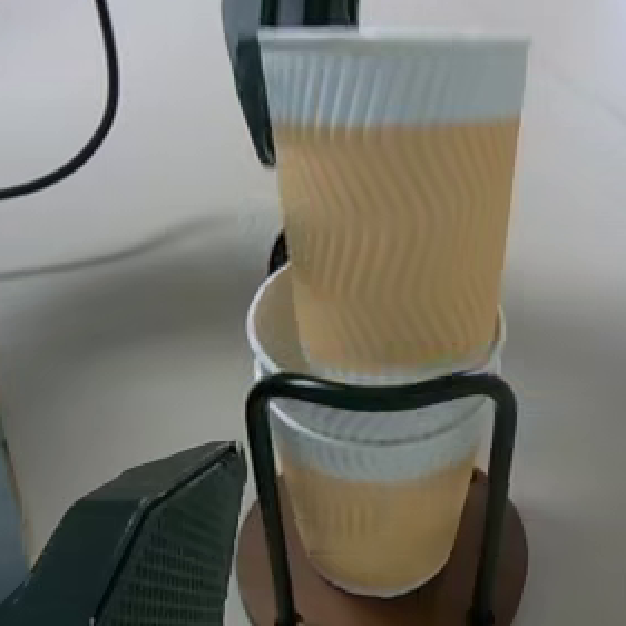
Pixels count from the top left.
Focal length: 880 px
> Tell me the width of the top cup in the real world. A rough figure will do.
52 mm.
> Let me know the length of the top cup. A rough figure will do.
78 mm.
